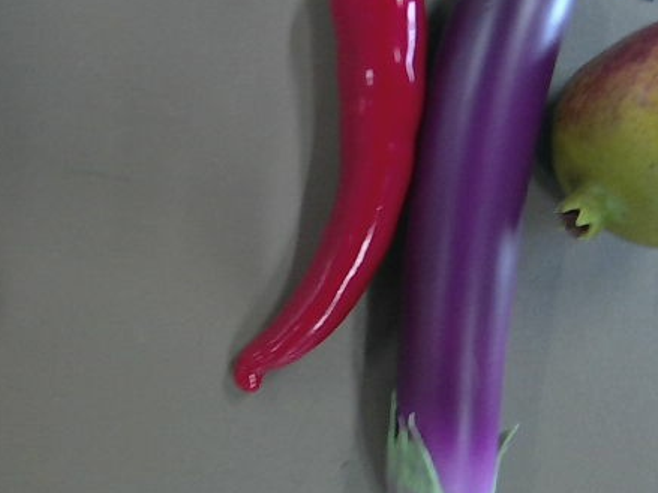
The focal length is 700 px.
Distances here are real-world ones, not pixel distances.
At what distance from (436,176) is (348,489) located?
0.416 ft

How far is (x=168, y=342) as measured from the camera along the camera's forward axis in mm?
258

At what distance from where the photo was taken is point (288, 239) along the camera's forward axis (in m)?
0.27

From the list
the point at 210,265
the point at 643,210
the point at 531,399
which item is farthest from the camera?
the point at 531,399

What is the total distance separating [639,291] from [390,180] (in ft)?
0.41

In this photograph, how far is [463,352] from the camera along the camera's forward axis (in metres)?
0.24

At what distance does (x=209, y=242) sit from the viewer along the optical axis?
0.26 metres

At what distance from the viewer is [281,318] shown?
10.02 inches

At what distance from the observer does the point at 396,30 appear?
0.24 metres

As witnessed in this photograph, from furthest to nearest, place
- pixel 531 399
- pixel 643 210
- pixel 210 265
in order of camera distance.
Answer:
pixel 531 399, pixel 210 265, pixel 643 210

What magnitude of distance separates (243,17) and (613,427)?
22.2cm

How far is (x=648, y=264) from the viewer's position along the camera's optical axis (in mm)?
297

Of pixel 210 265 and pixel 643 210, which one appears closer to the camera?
pixel 643 210

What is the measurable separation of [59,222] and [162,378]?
69 millimetres

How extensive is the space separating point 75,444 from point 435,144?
17.0 centimetres

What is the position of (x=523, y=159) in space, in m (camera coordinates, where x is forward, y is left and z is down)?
(0.245, -0.067, -0.030)

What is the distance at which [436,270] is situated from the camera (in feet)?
0.80

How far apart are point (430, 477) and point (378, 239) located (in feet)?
0.28

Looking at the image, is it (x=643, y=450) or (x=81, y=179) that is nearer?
(x=81, y=179)

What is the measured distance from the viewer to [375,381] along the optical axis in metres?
0.27

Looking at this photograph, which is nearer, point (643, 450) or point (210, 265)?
point (210, 265)

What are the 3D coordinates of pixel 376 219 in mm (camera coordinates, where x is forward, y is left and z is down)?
(247, -17, -9)

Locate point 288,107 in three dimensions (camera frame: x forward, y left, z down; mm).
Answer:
(263, 15, -53)
